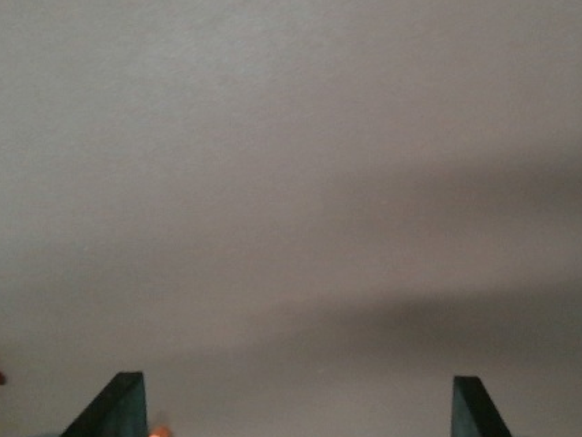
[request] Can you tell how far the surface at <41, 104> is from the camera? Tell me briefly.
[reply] Roughly 268 millimetres from the viewpoint.
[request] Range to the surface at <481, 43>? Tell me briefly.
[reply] 221 millimetres from the camera.
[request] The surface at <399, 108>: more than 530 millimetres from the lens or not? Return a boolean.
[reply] False
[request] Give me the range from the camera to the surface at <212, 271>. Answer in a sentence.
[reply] That's 269 millimetres.
